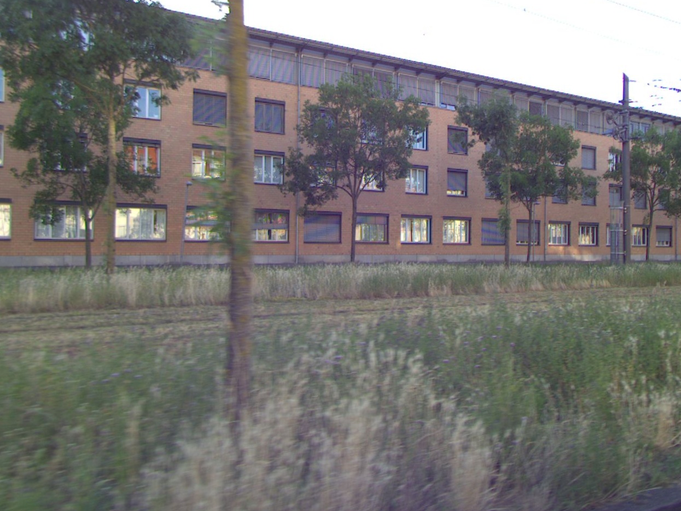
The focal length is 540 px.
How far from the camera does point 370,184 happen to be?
124ft

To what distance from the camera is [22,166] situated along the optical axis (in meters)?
24.2

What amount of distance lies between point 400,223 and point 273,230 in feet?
32.4

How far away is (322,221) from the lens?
35976 millimetres

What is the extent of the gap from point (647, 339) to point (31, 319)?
8.27 meters

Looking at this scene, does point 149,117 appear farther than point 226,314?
Yes

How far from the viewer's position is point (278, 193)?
34.3 m

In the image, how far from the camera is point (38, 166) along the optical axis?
28.4 meters

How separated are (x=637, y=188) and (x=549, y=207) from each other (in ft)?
22.6

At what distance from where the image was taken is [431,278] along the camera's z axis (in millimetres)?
14372

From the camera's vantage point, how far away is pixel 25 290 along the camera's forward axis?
10468 millimetres

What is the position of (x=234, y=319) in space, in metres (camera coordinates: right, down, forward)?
(-1.63, 0.94, 8.46)

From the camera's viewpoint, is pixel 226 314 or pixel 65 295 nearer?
pixel 226 314

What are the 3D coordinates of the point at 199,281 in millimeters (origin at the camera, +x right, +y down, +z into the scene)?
(-3131, 547, 12161)

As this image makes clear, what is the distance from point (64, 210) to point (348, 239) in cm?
1703

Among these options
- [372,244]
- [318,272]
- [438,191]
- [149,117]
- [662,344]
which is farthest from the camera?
[438,191]

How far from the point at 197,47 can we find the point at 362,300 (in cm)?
827

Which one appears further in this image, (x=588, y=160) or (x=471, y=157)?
(x=588, y=160)

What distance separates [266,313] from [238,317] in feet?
2.10

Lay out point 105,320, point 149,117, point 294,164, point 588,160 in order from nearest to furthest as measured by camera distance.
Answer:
1. point 105,320
2. point 294,164
3. point 149,117
4. point 588,160

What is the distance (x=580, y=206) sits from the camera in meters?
47.2

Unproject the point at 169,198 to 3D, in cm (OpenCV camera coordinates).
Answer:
(-978, -318, 3132)

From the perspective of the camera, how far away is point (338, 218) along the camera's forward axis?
36350 mm
